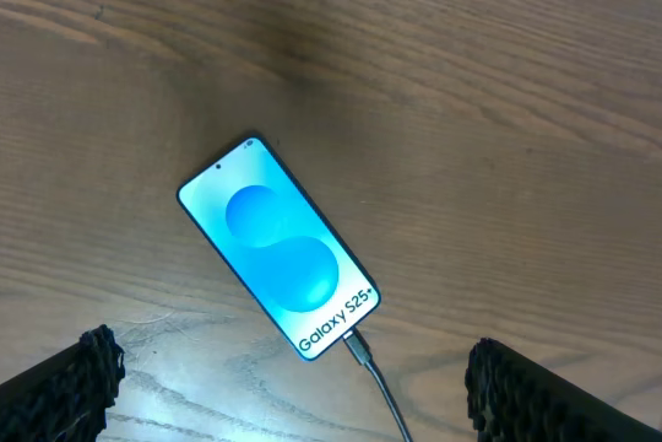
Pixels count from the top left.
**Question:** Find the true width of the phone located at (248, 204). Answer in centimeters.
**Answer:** 7.6

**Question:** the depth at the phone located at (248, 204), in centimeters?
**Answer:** 28.5

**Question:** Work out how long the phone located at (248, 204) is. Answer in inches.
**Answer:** 6.1

